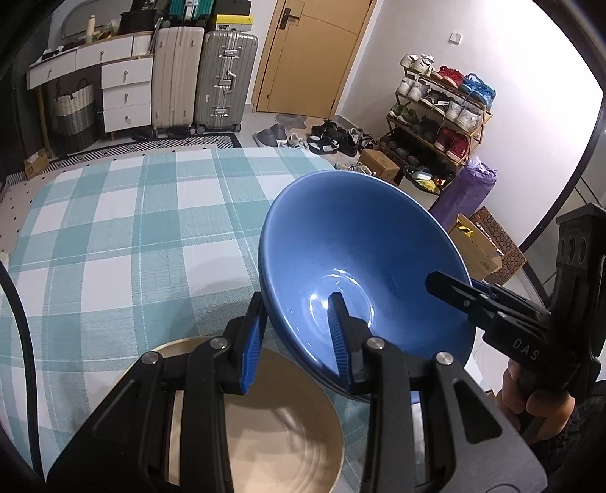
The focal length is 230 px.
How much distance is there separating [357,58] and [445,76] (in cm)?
151.6

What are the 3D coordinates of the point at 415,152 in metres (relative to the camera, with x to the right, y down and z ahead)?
(1.068, -0.746, 1.797)

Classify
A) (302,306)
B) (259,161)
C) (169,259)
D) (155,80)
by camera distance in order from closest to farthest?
(302,306) < (169,259) < (259,161) < (155,80)

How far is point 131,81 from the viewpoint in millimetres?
1025

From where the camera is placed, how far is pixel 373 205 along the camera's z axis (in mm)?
209

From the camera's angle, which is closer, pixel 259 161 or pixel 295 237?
pixel 295 237

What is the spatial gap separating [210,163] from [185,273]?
30.4 centimetres

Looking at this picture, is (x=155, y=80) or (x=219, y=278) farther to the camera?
(x=155, y=80)

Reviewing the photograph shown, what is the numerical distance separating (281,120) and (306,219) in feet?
8.248

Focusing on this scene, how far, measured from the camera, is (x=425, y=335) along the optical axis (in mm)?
161

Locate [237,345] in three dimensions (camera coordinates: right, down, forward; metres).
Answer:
(-0.023, 0.043, 0.081)

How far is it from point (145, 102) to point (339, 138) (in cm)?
174.4

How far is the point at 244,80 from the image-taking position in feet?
4.564

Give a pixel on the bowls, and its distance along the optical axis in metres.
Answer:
(363,266), 0.212 metres

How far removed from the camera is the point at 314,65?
2119 millimetres

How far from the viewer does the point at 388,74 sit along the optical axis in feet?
6.549

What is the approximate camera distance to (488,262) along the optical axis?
0.995m

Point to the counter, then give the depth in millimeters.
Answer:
[124, 242], 301 millimeters

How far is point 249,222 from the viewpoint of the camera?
0.412 metres

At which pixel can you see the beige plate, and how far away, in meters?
[280,428], 0.193 meters
